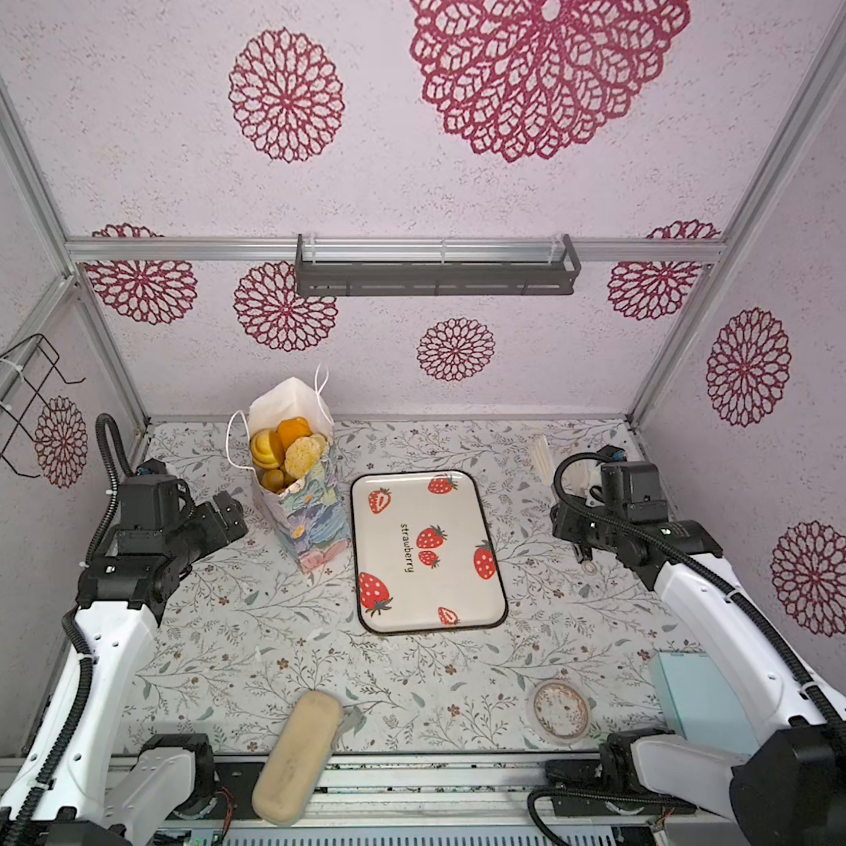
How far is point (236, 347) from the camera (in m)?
1.132
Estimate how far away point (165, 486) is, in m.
0.591
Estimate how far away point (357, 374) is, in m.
1.202
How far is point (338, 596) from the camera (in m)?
0.960
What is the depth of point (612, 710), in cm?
83.9
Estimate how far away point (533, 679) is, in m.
0.863
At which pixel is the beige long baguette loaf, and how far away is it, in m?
(310, 725), 0.792 m
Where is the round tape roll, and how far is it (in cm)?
(559, 712), 83.2 cm
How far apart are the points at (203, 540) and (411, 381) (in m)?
0.690
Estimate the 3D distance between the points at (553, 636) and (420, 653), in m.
0.234
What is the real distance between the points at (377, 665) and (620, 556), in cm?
45.0
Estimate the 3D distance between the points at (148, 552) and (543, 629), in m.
0.676
